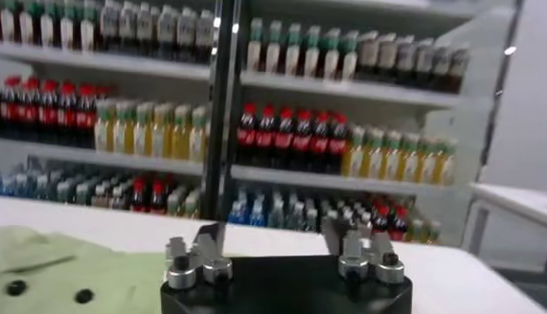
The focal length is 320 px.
How far does the polo shirt near 54,278 lie from the point of view of this shot, in centimeters? Answer: 30.5 centimeters.
Which is nearest the camera out of the point at 537,46 and the point at 397,15? Answer: The point at 397,15.
how far between the point at 244,19 and the polo shirt near 54,278
[centimeters] Answer: 106.2 centimeters.
Camera-to-point at 307,120 range, in centimeters? Answer: 123.0 centimeters.
At what distance from the camera does the point at 139,59 appear, in centimeters? Answer: 113.9 centimeters.
Which of the point at 119,307 and the point at 104,46 is the camera farther from? Answer: The point at 104,46.
